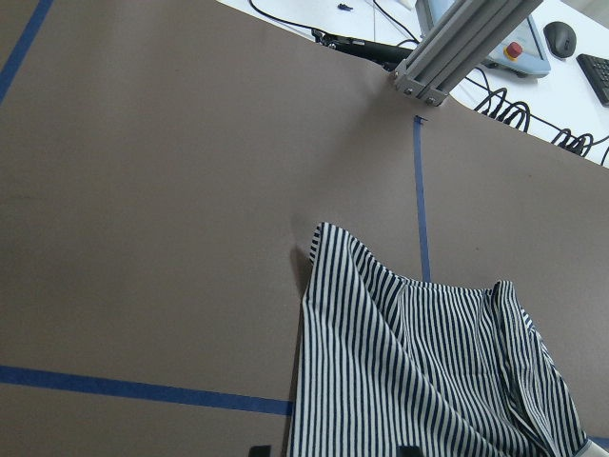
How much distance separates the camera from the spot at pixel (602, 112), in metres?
1.00
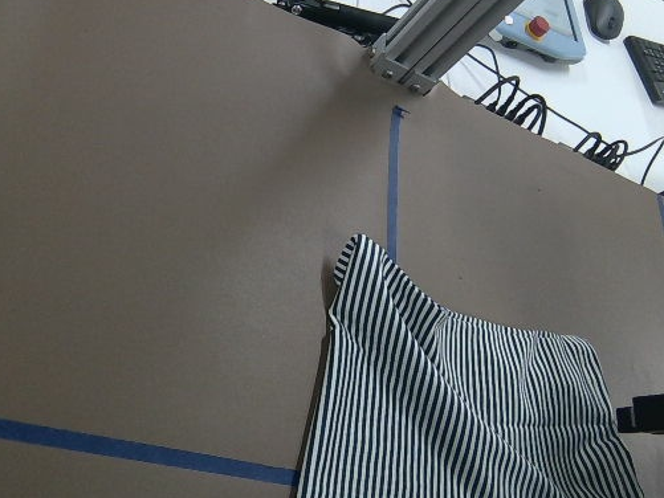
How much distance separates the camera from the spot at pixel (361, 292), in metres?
0.47
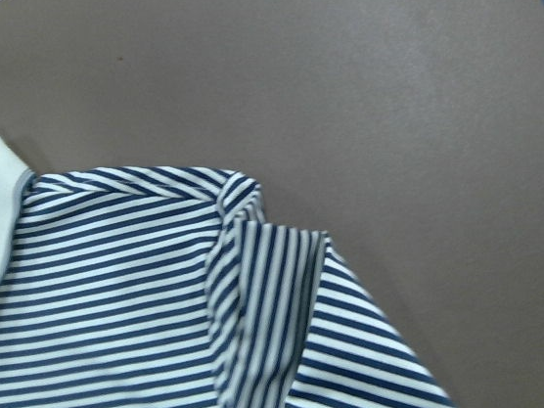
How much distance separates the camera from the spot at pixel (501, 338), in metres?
0.18
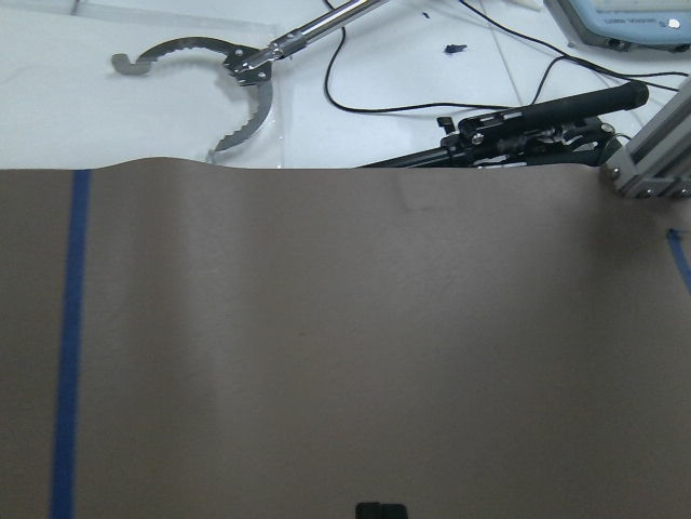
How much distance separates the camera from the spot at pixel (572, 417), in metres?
0.31
